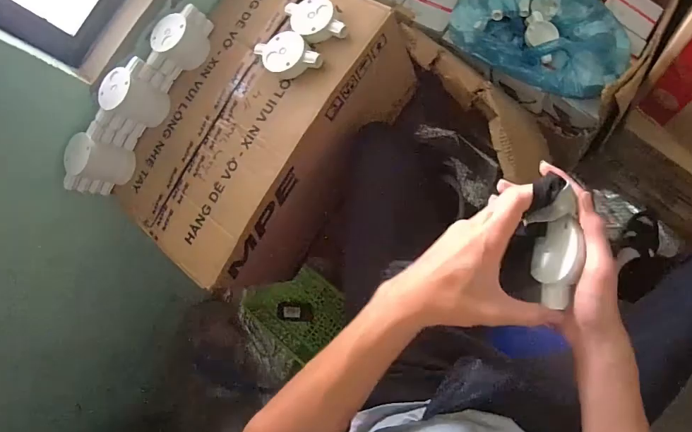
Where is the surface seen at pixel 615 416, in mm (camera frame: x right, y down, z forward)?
(246, 188, 318)

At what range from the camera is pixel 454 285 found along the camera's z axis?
14.10 inches

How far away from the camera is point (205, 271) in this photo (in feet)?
1.99

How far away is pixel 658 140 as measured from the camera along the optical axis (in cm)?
65.2

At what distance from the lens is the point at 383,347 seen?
37.7cm

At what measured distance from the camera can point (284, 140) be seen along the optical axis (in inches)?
23.32

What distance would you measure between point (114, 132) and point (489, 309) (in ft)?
1.94

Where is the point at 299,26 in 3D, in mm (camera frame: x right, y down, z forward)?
(-75, -271, 583)

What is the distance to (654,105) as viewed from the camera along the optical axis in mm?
608

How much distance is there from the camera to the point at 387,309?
1.244 feet

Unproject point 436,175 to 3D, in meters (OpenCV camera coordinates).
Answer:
(0.228, -0.104, 1.086)

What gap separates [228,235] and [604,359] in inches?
19.49

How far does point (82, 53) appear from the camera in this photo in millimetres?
584

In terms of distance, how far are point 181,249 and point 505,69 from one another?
0.66 metres

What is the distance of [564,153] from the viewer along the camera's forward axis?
0.94 metres
